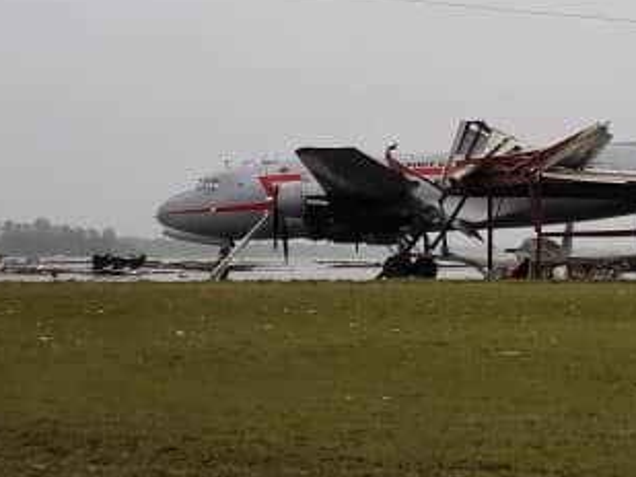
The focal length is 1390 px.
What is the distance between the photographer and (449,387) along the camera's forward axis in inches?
508

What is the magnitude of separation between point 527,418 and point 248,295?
50.1ft

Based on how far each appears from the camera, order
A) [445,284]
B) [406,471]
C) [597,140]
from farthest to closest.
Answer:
[597,140], [445,284], [406,471]

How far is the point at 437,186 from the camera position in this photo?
4241 cm

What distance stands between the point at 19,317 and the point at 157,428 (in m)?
9.87

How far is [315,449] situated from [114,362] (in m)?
5.59

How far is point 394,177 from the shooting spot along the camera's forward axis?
1597 inches

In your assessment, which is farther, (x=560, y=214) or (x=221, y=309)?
(x=560, y=214)

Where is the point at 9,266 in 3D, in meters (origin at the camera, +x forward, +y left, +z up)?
(55.88, 11.65, -1.03)

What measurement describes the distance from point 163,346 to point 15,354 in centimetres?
165

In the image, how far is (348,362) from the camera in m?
14.9

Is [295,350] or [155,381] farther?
[295,350]

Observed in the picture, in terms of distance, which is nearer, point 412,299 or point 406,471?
point 406,471

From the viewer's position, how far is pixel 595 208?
4329 centimetres

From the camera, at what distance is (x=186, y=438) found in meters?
10.3

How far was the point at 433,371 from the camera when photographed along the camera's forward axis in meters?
14.1

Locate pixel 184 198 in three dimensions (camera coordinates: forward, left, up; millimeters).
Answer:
(49081, 4499, 1395)

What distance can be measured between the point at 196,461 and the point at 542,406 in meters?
3.38

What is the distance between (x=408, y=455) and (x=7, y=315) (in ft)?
39.5

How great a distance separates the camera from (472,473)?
898cm

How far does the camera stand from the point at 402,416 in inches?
441

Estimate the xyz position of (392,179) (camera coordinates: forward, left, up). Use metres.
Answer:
(40.58, -2.17, 1.70)

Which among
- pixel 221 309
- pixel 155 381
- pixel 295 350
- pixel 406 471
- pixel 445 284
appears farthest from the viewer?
pixel 445 284
